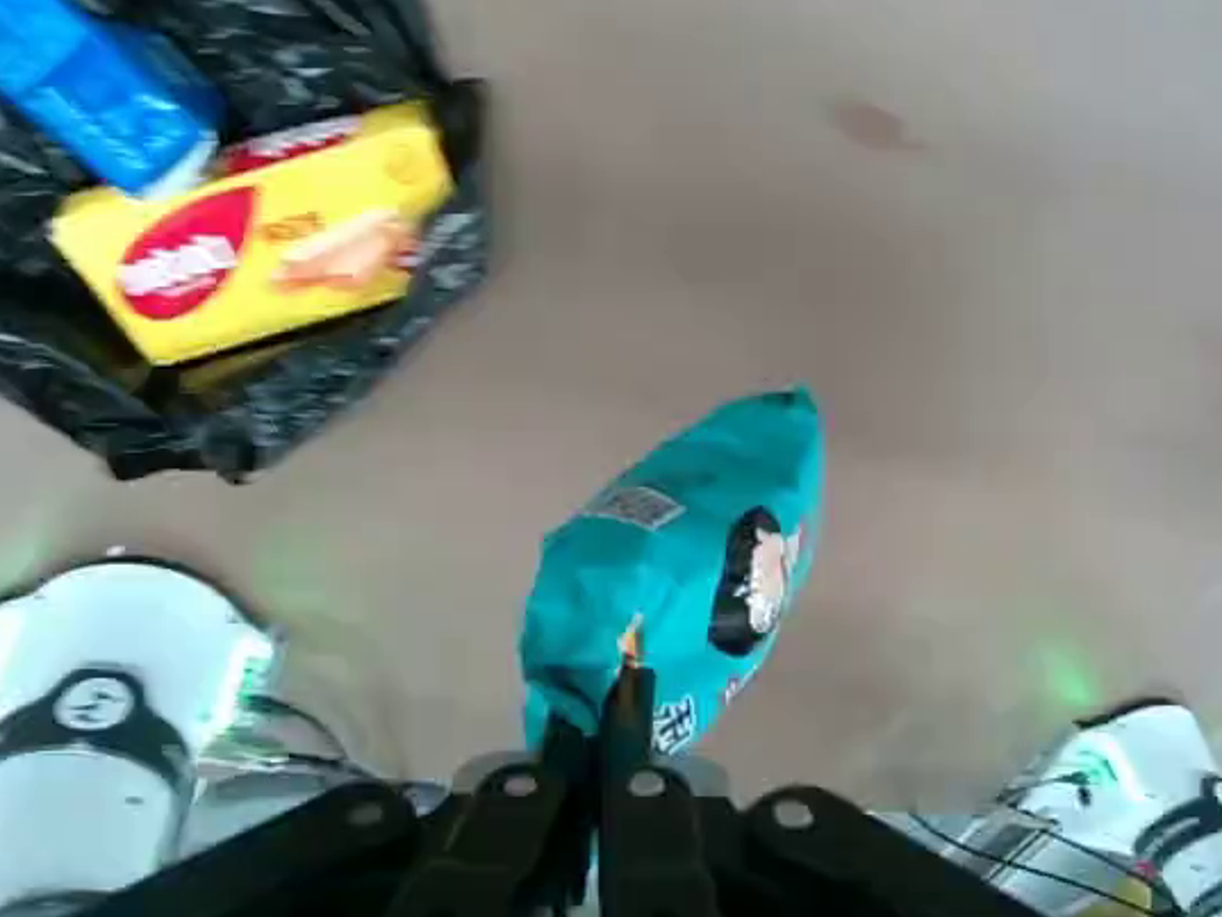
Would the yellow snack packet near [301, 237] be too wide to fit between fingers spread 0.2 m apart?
No.

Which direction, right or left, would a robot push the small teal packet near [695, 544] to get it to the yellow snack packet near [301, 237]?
Left.

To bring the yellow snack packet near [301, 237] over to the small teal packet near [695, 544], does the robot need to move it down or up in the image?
Down.

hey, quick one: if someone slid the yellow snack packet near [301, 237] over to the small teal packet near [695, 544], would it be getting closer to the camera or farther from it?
Closer.

